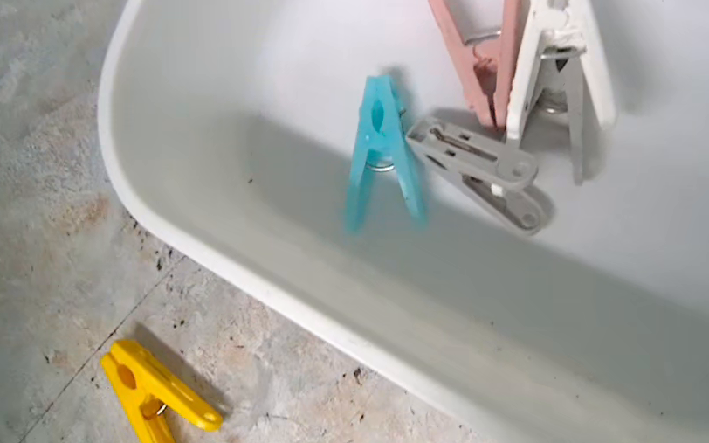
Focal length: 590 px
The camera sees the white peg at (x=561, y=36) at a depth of 19.7 centimetres.
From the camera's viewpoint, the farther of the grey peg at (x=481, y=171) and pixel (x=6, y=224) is pixel (x=6, y=224).
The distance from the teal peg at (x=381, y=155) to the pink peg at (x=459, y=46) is 4.7 centimetres.
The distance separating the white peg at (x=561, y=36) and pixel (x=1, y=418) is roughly 27.5 centimetres.
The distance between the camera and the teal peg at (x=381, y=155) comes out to 22.3 centimetres.
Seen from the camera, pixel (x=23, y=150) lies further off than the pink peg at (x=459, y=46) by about 7.9 centimetres.
